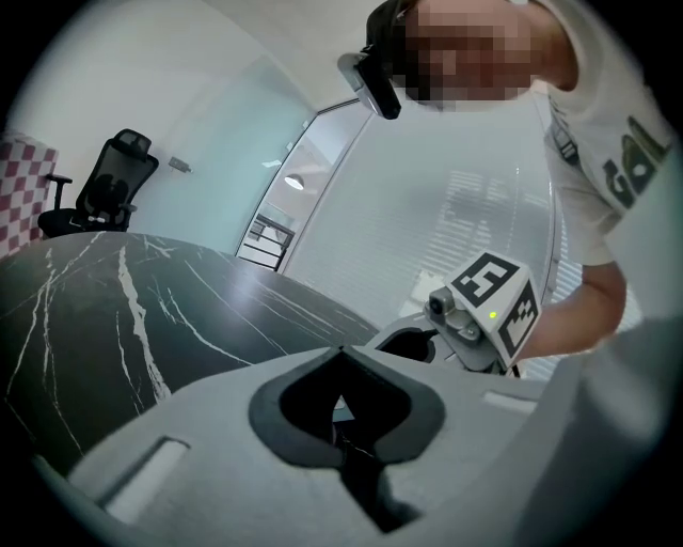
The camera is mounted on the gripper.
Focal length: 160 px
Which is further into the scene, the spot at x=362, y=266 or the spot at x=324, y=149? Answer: spot at x=324, y=149
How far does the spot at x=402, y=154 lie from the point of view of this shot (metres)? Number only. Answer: 0.708
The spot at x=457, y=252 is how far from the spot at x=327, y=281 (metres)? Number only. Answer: 0.560
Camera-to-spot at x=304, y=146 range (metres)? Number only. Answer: 1.882
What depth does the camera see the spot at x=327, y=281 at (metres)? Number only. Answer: 0.762
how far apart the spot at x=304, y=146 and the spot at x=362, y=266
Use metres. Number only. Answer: 2.164
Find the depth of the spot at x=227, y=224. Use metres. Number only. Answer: 1.352
